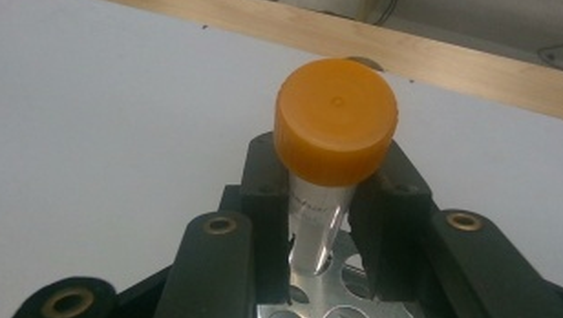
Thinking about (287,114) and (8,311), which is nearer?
(287,114)

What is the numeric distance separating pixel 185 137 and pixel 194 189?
0.05 m

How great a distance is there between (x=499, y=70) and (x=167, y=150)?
32.6cm

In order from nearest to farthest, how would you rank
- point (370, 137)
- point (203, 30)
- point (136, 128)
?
1. point (370, 137)
2. point (136, 128)
3. point (203, 30)

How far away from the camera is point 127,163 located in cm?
28.2

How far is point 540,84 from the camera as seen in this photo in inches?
14.84

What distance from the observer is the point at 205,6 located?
17.74 inches

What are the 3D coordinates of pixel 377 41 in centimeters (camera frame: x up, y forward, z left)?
(12.3, 41.7, -10.1)

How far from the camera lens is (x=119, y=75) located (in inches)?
13.46

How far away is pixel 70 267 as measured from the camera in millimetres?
231

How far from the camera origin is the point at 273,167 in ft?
0.24

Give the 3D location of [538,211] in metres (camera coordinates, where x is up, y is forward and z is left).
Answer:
(-0.035, 0.261, -0.173)

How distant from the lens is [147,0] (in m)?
0.45

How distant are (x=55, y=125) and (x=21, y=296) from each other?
134 mm

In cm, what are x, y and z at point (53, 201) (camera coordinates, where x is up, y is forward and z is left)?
(-2.8, 26.0, 14.8)

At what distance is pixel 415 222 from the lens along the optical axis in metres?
0.07

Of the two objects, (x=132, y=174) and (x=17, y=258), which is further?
(x=132, y=174)

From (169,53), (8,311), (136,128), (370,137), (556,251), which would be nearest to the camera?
(370,137)

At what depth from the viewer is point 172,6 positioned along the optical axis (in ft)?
1.47

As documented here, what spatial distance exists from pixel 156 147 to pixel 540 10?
6.824 feet

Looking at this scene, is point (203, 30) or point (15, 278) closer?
point (15, 278)

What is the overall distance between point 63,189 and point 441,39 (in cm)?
165.0

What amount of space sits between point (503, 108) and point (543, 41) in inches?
65.57
